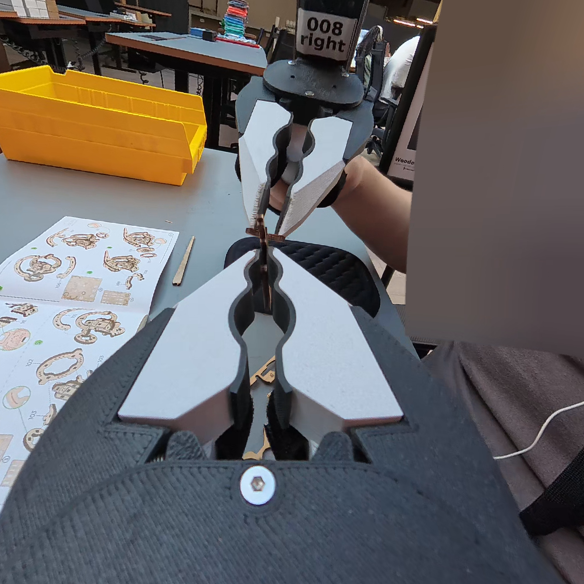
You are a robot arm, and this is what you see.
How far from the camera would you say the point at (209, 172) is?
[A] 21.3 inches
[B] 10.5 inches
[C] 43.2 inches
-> [A] 21.3 inches
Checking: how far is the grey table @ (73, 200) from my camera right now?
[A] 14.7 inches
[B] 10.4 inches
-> [A] 14.7 inches
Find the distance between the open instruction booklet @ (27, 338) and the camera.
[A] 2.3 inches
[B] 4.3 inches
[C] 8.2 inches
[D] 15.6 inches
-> [C] 8.2 inches
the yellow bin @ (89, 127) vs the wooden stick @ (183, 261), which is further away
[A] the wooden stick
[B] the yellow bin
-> [B] the yellow bin
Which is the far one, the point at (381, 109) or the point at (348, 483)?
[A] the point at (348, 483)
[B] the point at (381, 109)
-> [B] the point at (381, 109)
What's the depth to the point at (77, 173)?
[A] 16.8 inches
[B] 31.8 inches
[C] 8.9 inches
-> [A] 16.8 inches
